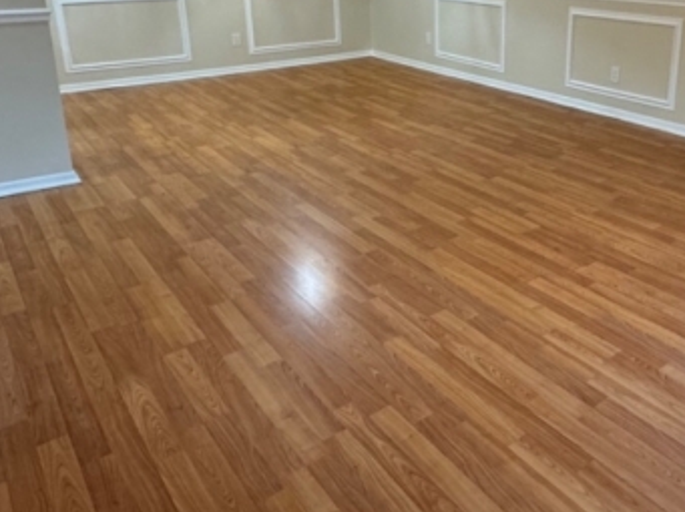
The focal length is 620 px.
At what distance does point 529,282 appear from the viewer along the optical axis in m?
2.51

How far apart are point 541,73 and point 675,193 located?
89.0 inches

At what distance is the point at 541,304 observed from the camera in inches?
93.1

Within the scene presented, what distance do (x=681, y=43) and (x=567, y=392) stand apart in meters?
3.04

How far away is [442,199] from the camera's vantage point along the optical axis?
3323mm

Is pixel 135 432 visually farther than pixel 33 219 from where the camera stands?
No

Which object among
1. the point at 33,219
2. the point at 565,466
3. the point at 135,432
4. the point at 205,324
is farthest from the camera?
the point at 33,219

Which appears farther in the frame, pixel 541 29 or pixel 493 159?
pixel 541 29

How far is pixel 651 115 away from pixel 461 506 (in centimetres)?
356

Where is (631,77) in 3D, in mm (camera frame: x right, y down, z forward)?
(2165, -1319, 4164)

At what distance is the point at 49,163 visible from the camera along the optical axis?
3.88 meters

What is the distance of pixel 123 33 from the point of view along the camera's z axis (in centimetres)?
594

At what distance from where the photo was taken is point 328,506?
5.67 feet

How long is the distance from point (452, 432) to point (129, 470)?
2.76 feet

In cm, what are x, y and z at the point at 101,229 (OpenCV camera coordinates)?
(-107, -17, 332)

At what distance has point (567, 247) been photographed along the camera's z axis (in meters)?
2.73

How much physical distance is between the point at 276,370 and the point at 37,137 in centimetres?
235

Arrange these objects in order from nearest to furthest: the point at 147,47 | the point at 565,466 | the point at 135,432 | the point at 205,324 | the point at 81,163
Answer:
the point at 565,466, the point at 135,432, the point at 205,324, the point at 81,163, the point at 147,47

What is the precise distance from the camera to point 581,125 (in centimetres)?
434

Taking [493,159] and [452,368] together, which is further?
[493,159]

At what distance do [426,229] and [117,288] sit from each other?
1.29 metres

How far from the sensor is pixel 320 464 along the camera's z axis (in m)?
1.85

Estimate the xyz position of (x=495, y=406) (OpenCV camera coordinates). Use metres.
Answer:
(0.48, 0.44, 1.94)
